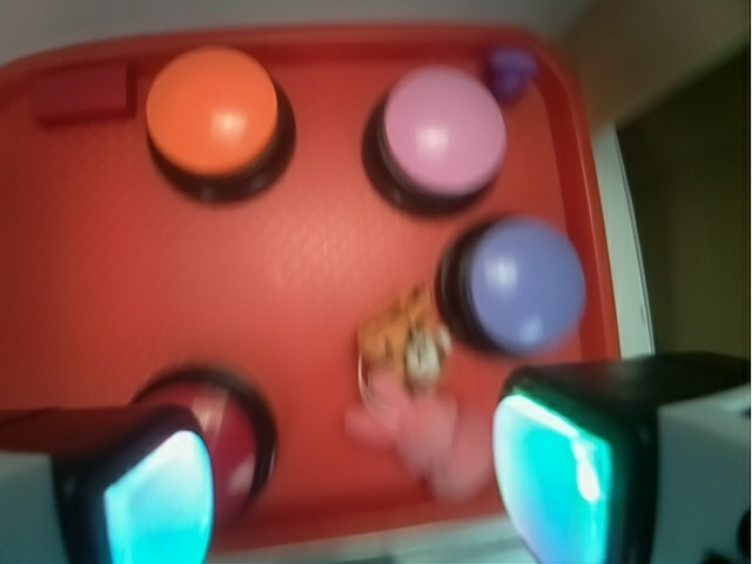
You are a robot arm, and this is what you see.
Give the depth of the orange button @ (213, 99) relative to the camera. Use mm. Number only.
197
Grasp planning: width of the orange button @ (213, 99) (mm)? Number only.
68
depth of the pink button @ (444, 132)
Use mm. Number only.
207
